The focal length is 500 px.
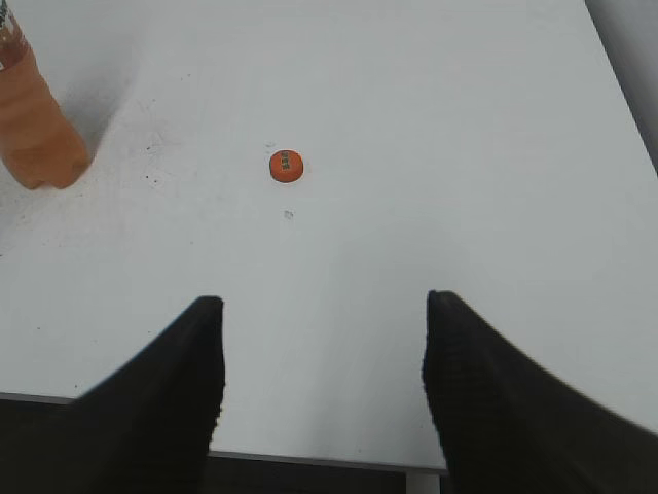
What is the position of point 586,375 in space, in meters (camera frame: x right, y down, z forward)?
(0.170, 0.098, 0.339)

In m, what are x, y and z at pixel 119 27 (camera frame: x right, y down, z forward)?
(-0.241, -0.229, 0.580)

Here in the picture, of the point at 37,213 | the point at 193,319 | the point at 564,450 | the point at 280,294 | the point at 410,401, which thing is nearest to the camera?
the point at 564,450

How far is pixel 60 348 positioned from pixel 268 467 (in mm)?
165

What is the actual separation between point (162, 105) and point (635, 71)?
0.495m

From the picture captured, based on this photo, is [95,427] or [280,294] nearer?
[95,427]

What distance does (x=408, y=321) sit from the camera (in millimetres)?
361

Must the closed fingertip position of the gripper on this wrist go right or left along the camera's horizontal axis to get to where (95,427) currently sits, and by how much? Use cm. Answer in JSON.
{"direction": "left", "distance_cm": 3.1}

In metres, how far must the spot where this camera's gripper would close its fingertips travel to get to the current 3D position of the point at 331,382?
0.227

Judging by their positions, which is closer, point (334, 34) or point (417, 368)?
point (417, 368)

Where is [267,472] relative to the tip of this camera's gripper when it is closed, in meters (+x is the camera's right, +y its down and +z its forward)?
(-0.037, 0.124, 0.188)

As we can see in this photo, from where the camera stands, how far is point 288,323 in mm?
360

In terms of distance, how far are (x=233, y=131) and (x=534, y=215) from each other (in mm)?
279

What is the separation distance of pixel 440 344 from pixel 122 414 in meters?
0.062

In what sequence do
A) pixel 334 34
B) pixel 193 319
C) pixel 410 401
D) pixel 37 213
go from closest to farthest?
1. pixel 193 319
2. pixel 410 401
3. pixel 37 213
4. pixel 334 34

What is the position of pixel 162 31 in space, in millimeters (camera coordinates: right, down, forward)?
(-191, -223, 576)

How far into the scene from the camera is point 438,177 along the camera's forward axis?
1.458 ft

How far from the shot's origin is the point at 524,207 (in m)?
0.424

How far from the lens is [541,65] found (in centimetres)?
54.0

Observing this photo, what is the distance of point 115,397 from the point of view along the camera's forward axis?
3.03 inches

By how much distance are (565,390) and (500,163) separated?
402mm

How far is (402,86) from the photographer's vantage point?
519 millimetres

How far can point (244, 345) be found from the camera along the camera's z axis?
35.0 centimetres

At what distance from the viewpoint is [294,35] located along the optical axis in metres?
0.573

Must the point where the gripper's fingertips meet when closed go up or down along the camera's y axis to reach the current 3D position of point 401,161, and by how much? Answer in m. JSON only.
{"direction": "up", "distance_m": 0.086}

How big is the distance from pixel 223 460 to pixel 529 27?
0.545 m
